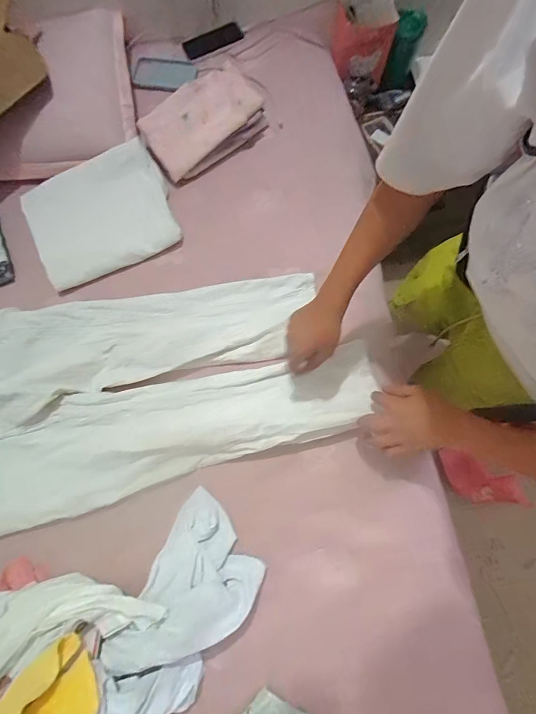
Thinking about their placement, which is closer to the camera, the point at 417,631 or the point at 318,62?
the point at 417,631

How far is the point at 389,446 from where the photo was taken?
0.551m

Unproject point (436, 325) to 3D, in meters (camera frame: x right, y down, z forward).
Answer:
(0.309, -0.060, 0.646)

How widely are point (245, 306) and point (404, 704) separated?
0.708m

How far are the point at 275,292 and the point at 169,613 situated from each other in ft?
1.896

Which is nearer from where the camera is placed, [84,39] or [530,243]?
[530,243]

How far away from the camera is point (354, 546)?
604 mm

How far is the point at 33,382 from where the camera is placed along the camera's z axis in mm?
631

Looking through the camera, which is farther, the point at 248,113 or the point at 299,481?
the point at 248,113

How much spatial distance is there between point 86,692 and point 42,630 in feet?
0.338

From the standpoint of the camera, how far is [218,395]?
2.134 feet

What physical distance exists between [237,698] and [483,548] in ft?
3.426

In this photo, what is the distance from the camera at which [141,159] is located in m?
0.735

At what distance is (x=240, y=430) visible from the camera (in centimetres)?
60.6

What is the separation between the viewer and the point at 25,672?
474mm

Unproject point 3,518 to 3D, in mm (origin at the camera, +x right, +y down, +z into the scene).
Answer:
(-457, 278, 604)

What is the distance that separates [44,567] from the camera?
0.591 metres

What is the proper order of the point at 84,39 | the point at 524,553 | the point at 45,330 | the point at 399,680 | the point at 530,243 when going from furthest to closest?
the point at 524,553
the point at 84,39
the point at 45,330
the point at 399,680
the point at 530,243

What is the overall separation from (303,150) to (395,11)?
1.224 ft

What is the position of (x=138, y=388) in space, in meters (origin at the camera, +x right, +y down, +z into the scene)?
(-0.247, 0.060, 0.664)

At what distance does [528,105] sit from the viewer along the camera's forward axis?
0.681ft

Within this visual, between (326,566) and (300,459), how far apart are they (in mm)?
175

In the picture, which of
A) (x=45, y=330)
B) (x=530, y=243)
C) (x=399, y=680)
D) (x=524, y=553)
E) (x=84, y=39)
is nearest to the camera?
(x=530, y=243)
